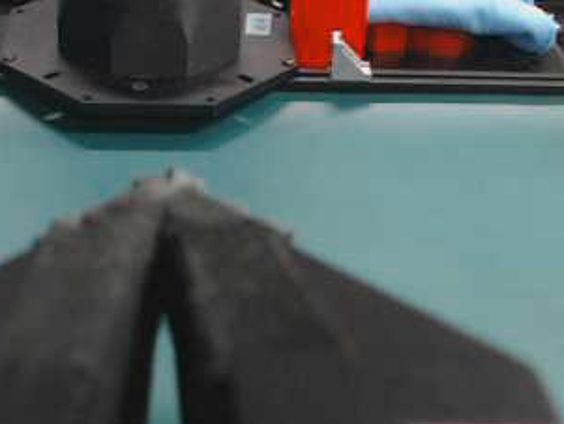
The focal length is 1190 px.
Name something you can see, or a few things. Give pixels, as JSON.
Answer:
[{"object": "red cup", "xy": [328, 10]}]

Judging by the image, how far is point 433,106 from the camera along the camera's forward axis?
0.701 m

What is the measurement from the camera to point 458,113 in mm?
694

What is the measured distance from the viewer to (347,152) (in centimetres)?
64.4

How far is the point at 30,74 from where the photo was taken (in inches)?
25.43

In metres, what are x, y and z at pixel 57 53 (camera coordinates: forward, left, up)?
(0.668, 0.127, 0.090)

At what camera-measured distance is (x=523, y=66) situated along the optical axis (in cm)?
74.9

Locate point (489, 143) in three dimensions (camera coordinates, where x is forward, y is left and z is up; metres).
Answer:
(0.668, -0.113, 0.038)

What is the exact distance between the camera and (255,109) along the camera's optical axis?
0.675m

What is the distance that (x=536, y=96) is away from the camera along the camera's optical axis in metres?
0.718

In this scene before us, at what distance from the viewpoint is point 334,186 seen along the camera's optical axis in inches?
24.16
